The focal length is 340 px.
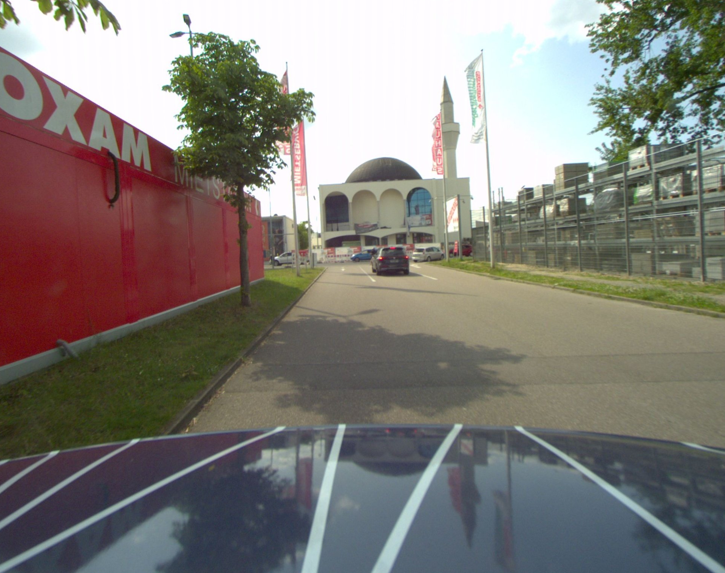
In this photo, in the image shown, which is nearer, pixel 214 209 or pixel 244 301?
pixel 244 301

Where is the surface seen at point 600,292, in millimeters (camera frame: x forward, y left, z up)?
(10435, -6857, -124)

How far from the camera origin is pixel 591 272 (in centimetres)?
1422

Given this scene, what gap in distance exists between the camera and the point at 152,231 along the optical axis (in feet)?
20.5

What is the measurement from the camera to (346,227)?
2274 inches

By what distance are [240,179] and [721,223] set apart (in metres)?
13.1

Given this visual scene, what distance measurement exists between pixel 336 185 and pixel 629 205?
42.4 m

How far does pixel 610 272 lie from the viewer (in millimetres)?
14002

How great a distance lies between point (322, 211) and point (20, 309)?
49.4 meters

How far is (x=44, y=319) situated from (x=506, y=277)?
15545mm

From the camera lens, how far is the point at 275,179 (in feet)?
26.6

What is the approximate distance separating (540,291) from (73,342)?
12174 mm

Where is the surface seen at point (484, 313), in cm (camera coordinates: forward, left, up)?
(845, -287, -60)

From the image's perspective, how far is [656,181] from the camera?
476 inches

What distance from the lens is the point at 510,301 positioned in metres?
9.98

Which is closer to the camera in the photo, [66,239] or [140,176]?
[66,239]

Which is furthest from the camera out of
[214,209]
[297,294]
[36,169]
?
[297,294]

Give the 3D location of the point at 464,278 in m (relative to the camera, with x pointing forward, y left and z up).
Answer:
(16.51, -4.73, 0.42)

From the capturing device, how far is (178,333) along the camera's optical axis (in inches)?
245

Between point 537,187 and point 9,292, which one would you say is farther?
point 537,187

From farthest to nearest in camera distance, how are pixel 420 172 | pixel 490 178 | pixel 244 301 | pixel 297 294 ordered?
1. pixel 420 172
2. pixel 490 178
3. pixel 297 294
4. pixel 244 301

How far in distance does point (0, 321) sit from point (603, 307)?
36.1 ft

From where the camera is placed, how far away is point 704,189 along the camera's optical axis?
33.6 feet
